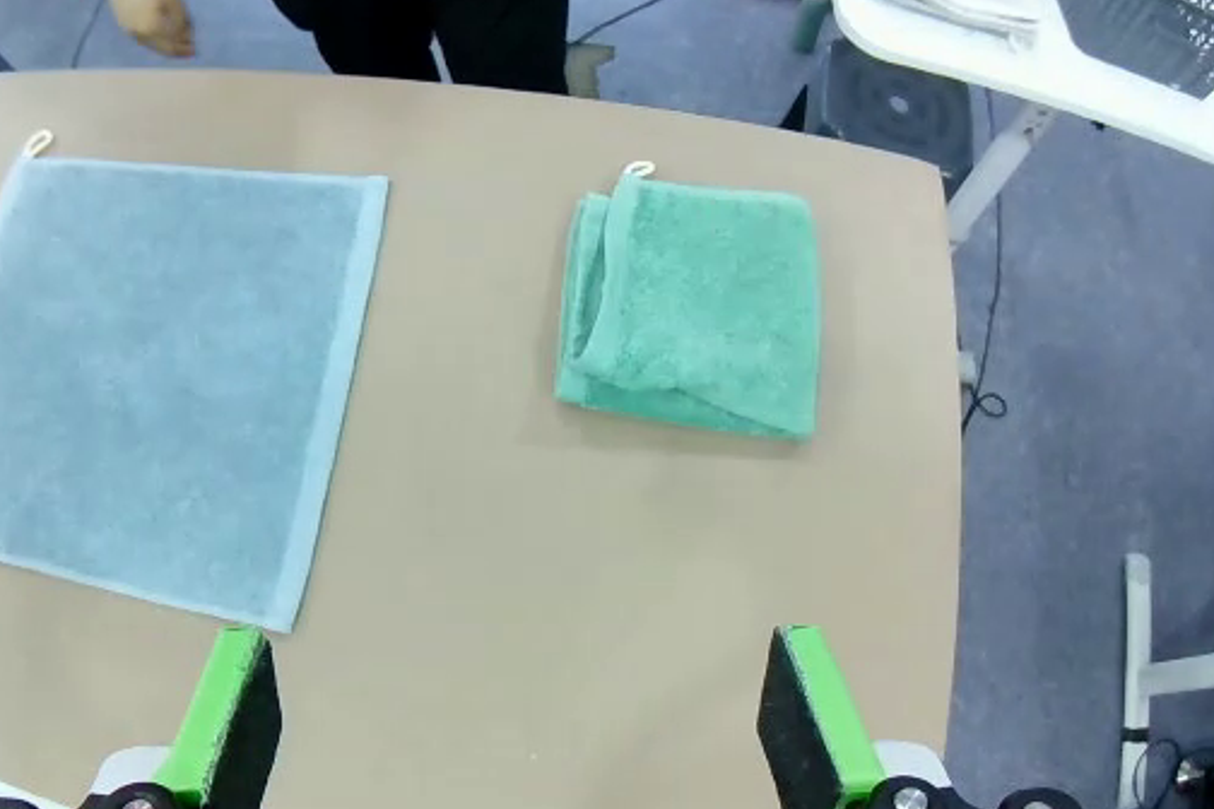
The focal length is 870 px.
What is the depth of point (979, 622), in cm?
138.0
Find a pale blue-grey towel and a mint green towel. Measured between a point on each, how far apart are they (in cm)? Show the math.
Pale blue-grey towel: at (145, 374), depth ~ 60.1 cm
Mint green towel: at (694, 302), depth ~ 56.9 cm
Offset across the image ~ 39.0 cm
Depth offset = 60.1 - 56.9 = 3.2 cm
Straight-line distance = sqrt(offset across the image**2 + depth offset**2) = sqrt(39.0**2 + 3.2**2) = 39.1 cm
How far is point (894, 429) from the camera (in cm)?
57.0
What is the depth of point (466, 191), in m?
0.641
